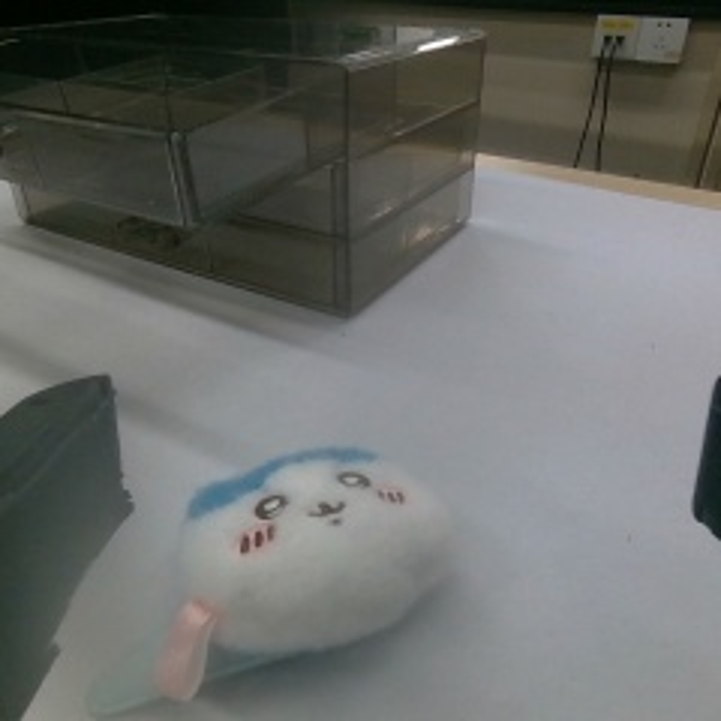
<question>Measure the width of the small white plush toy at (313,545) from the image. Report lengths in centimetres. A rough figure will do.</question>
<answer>6 centimeters</answer>
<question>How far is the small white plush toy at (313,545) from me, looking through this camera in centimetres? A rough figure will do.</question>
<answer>14 centimeters</answer>
